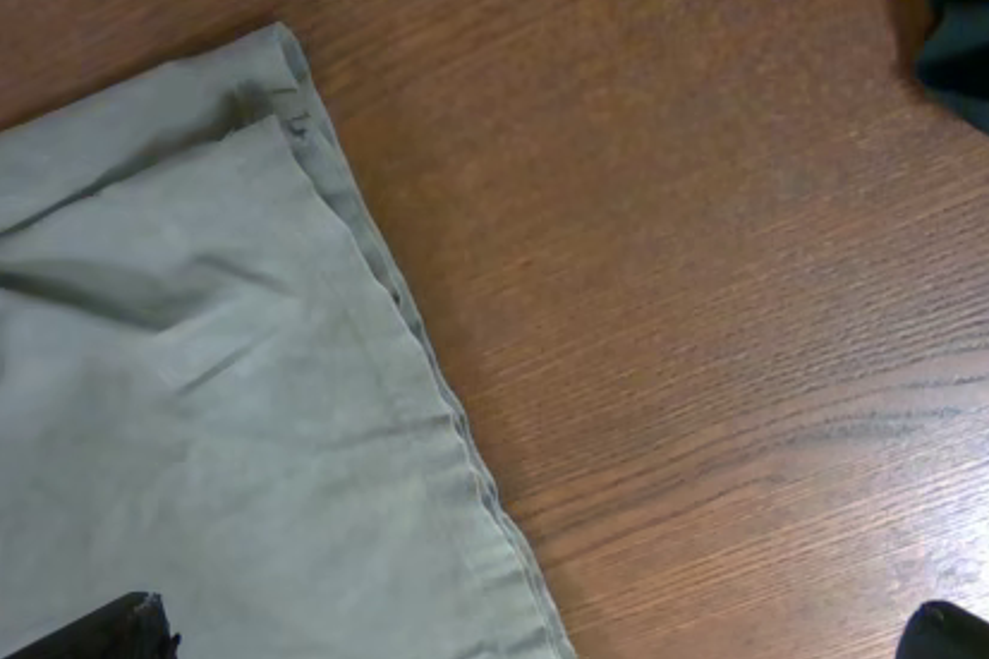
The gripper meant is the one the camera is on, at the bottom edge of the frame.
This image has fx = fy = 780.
How far left or right of the fingertips is the cloth near (113, 394)? Roughly is fine.
It comes to 0.16 metres to the left.
